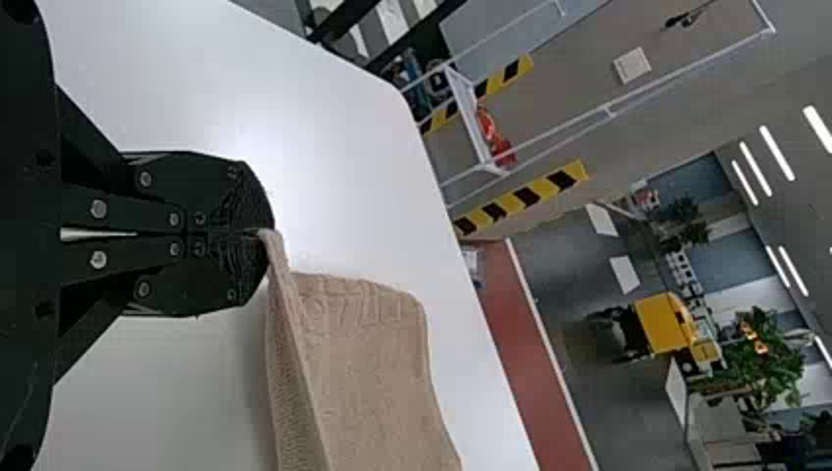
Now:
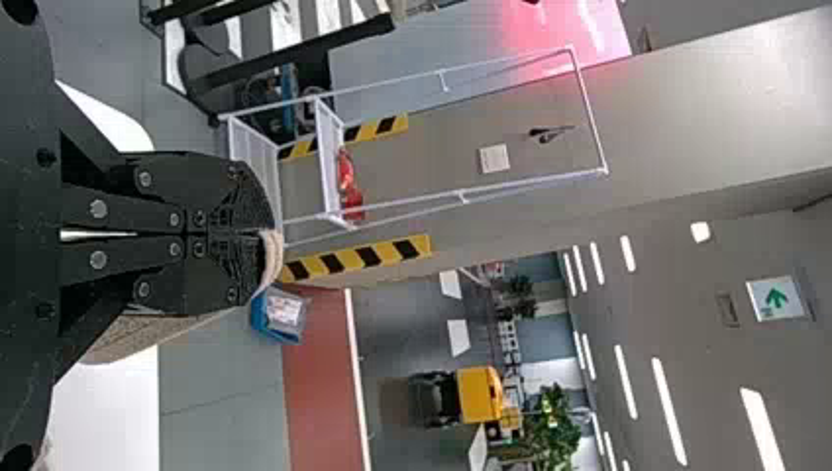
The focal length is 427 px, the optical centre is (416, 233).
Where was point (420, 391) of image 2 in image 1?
[600, 329]
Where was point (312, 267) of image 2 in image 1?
[478, 219]
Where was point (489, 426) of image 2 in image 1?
[682, 362]
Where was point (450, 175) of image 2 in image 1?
[589, 96]
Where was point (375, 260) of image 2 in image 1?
[534, 198]
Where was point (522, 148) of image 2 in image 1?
[660, 43]
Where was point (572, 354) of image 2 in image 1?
[768, 273]
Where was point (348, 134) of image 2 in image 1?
[478, 91]
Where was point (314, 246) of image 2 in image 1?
[477, 198]
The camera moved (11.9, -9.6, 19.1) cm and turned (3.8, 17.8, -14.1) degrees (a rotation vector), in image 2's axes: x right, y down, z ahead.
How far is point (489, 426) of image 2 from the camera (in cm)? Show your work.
Match in image 1: (682, 362)
Lens distortion: small
Corrected for the turn = (682, 362) rotated by (-3.8, -17.8, 14.1) degrees = (491, 417)
Parallax in y = 417 - 426 = -9 px, too small to triangulate
Depth: about 807.1 cm
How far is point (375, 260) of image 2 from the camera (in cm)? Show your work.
Match in image 1: (534, 198)
Lens distortion: small
Corrected for the turn = (534, 198) rotated by (-3.8, -17.8, 14.1) degrees = (401, 240)
Parallax in x = 401 - 375 = 26 px
Pixels from centre = 401 - 416 = -15 px
Depth = (focal length * move right - pixels from centre * move ahead) / parallax = (427 * 11.9 - (-15) * 19.1) / 26 = (5081.3 - (-286.5)) / 26 = 5367.8 / 26 = 206.5 cm
